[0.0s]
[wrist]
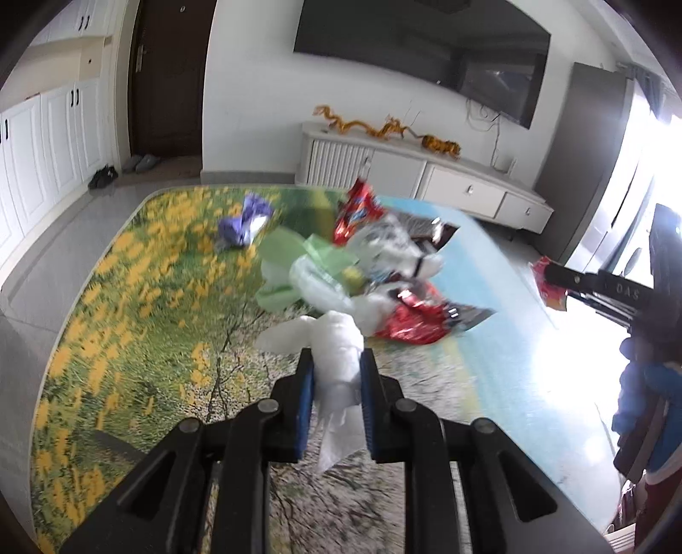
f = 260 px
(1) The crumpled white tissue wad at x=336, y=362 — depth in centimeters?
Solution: 11.1
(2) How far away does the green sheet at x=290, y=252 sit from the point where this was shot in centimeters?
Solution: 18.5
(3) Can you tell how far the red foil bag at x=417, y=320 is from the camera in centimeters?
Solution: 21.4
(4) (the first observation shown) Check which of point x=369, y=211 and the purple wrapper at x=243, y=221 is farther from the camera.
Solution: point x=369, y=211
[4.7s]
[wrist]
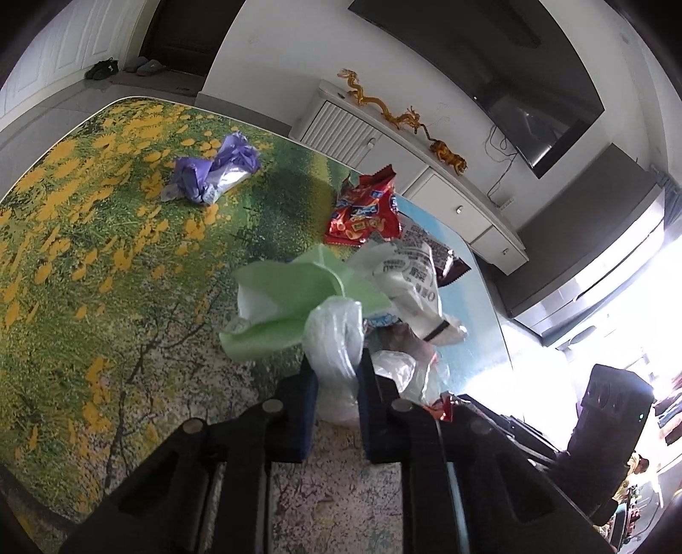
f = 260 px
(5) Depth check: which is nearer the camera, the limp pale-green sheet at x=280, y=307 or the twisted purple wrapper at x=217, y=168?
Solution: limp pale-green sheet
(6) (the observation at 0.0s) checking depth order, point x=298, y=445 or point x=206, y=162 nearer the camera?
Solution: point x=298, y=445
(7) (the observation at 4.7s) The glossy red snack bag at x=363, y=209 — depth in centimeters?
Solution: 22.2
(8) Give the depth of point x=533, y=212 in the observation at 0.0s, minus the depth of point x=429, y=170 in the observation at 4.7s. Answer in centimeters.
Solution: 28.1
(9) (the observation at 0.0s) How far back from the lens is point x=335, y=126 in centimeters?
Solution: 118.2
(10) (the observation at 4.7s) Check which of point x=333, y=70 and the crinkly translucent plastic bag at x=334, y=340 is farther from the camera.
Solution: point x=333, y=70
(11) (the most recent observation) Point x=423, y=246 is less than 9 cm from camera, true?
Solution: No.
